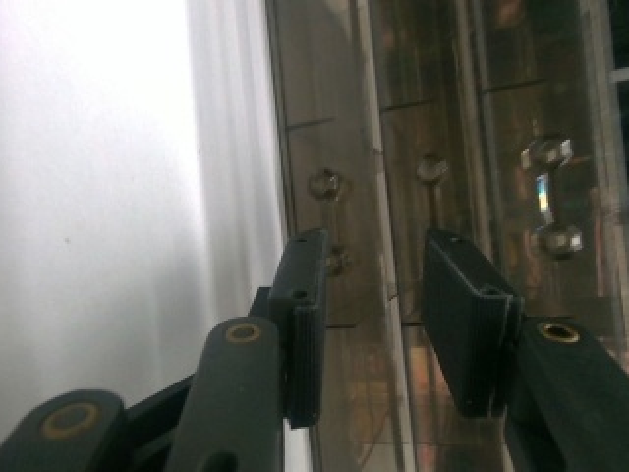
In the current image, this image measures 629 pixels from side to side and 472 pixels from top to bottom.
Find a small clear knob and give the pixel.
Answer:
(327, 181)

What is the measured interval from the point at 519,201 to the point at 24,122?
123 mm

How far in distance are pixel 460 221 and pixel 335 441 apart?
0.284ft

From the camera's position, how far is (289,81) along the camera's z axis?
15.2cm

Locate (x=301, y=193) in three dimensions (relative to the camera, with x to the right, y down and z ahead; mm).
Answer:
(-4, -15, 150)

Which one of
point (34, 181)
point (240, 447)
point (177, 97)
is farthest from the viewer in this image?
point (177, 97)

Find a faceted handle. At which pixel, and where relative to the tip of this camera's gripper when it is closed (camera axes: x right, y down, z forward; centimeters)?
(549, 203), offset (5.7, -1.6, 1.2)

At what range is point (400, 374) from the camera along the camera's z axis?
0.140m

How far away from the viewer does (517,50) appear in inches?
5.00

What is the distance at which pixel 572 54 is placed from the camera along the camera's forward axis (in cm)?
12.2

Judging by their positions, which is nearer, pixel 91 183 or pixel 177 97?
pixel 91 183

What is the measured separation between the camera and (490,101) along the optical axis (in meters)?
0.130

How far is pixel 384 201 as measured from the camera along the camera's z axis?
0.141 meters

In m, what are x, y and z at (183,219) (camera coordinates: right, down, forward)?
(-0.031, -0.004, 0.103)

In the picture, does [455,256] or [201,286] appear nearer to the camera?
[455,256]

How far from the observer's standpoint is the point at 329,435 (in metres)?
0.149

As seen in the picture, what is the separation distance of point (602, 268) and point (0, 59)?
5.72 inches

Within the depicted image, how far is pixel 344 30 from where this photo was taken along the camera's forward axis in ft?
0.475
